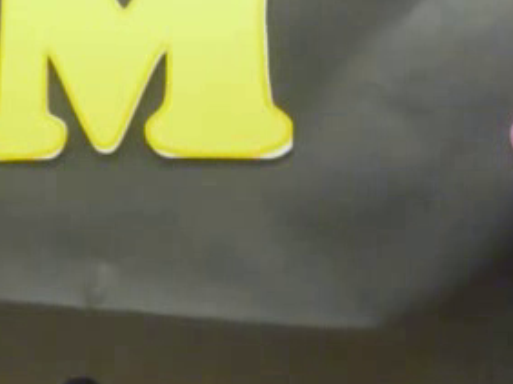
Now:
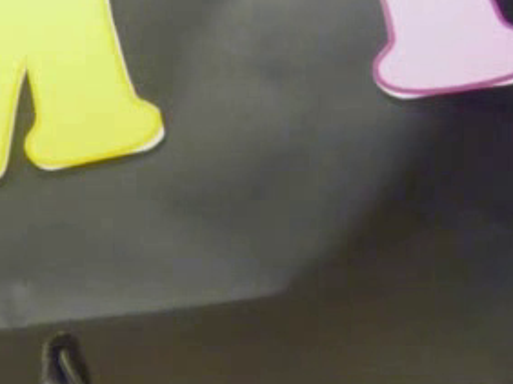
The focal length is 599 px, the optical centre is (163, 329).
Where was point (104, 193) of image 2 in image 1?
[216, 192]
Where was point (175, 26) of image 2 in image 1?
[323, 43]
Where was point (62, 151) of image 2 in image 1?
[183, 141]
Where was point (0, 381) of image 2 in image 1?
[64, 360]
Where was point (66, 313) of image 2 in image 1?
[149, 305]
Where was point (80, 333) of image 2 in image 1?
[154, 329]
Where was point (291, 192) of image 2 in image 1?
[404, 229]
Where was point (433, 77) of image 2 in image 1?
out of view
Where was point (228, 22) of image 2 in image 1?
[381, 50]
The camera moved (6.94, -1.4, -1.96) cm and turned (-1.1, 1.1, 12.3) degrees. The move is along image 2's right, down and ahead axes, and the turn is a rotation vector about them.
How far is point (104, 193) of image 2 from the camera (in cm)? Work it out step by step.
Match in image 1: (216, 192)
Lens distortion: too large to triangulate
Estimated depth ≈ 60.9 cm
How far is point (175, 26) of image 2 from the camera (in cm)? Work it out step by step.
Match in image 1: (323, 43)
Lens distortion: too large to triangulate
Estimated depth ≈ 54.1 cm
